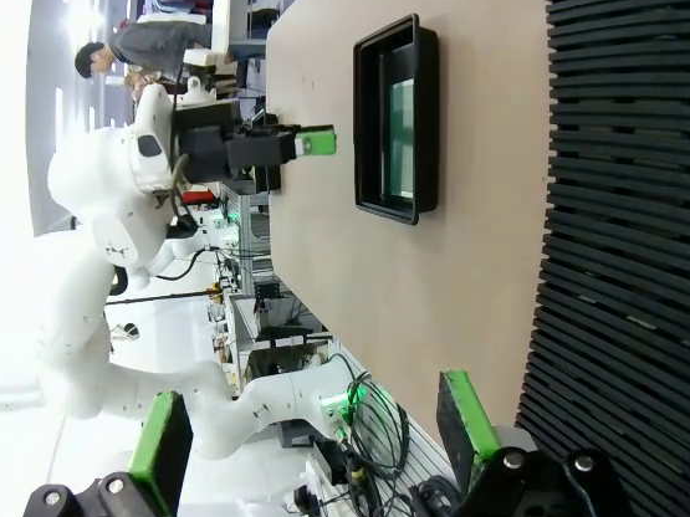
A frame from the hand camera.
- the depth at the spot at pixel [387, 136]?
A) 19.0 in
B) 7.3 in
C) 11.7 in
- A
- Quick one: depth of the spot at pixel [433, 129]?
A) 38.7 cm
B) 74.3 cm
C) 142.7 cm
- A
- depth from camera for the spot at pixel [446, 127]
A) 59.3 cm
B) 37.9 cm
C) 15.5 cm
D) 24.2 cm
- B
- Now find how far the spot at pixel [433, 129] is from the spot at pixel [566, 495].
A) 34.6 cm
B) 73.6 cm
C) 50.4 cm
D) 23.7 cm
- A
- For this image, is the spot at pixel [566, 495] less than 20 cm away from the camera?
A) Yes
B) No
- A
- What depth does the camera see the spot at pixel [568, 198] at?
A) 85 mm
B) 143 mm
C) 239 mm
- C
